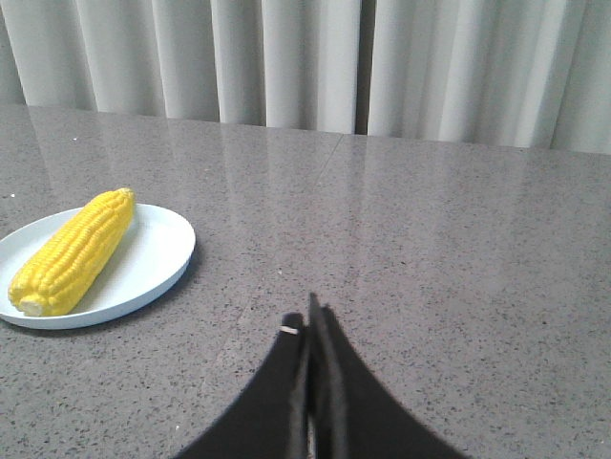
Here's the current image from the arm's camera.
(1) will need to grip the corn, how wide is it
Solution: I'd put it at 5.4cm.
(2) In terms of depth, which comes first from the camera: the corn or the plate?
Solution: The corn, I think.
